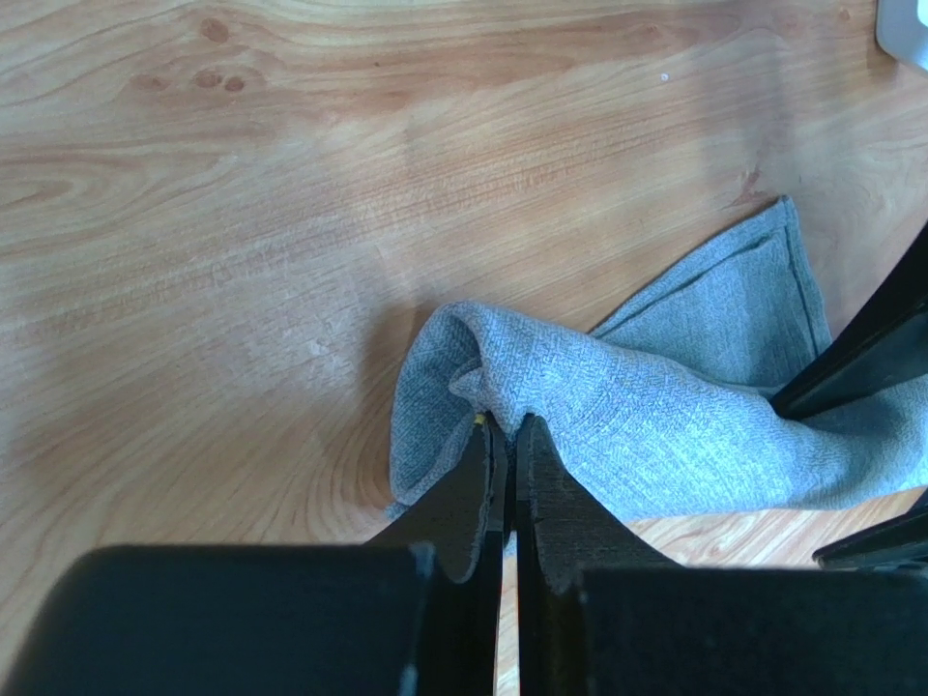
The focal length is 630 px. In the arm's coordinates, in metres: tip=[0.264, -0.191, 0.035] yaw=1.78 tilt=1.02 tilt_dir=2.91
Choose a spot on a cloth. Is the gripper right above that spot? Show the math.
Cloth: pixel (650, 390)
Where the gripper would land: (451, 422)
Error right in the picture ≈ 0.049 m
Error up in the picture ≈ 0.009 m
Picture right, in the arm's axes = (cos(yaw), sin(yaw)) = (cos(1.78), sin(1.78)) = (-0.208, 0.978)
Picture up, in the arm's axes = (-sin(yaw), cos(yaw)) = (-0.978, -0.208)
Move = error right × picture right + error up × picture up = 0.049 × (-0.208, 0.978) + 0.009 × (-0.978, -0.208) = (-0.019, 0.046) m
Goal = tip + move = (0.264, -0.191) + (-0.019, 0.046) = (0.245, -0.145) m
Distance to move = √((-0.019)² + 0.046²) = 0.050 m
Lined up (within 0.02 m)? 0.050 ≥ 0.02, so no
